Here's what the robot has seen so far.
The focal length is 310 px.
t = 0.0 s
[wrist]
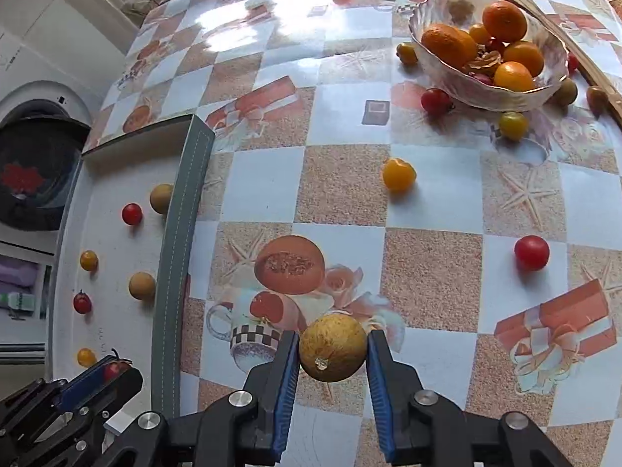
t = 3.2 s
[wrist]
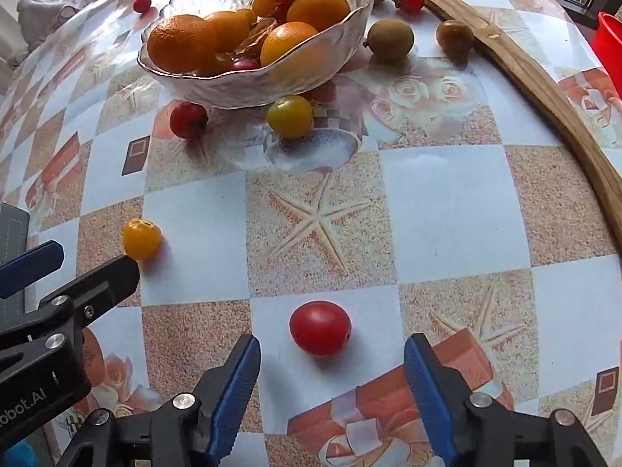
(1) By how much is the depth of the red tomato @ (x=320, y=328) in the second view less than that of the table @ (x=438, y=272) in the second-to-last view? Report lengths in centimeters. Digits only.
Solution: 7.4
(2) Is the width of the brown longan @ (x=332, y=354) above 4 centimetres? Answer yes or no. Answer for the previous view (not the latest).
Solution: No.
